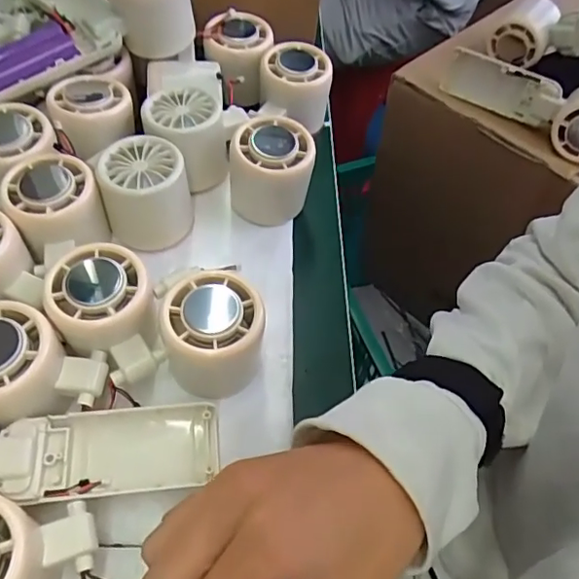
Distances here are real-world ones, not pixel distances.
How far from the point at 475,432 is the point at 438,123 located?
388mm

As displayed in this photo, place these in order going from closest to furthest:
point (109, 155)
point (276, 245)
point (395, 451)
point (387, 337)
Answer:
1. point (395, 451)
2. point (109, 155)
3. point (276, 245)
4. point (387, 337)

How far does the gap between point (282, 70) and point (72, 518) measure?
0.33 m

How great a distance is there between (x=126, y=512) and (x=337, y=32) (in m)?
0.80

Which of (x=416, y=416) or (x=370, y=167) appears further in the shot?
(x=370, y=167)

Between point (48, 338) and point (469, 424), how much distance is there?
21.4 centimetres

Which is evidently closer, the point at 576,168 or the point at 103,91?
the point at 103,91

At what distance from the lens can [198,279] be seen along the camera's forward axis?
30.4 cm

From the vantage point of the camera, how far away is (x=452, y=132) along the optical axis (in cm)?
55.6

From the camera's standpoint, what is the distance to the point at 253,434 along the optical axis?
1.037 feet

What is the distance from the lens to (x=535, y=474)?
30.6 centimetres

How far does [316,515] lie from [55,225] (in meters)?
0.23

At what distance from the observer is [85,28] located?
38.4 cm

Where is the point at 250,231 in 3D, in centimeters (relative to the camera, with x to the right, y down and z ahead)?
(-2.8, -4.2, 39.3)

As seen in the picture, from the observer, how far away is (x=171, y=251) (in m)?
0.37

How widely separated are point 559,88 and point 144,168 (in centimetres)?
37.1

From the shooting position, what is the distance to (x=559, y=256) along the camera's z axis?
339 millimetres

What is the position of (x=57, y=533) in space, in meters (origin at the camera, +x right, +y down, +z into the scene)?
(-0.105, 0.111, 0.248)

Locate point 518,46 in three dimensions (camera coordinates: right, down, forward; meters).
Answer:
(0.231, -0.246, 0.559)

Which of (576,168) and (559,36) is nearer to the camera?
(576,168)

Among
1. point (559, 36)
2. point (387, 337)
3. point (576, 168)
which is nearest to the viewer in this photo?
point (576, 168)

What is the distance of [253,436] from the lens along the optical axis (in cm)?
31.6

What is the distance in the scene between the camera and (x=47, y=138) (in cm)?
35.2
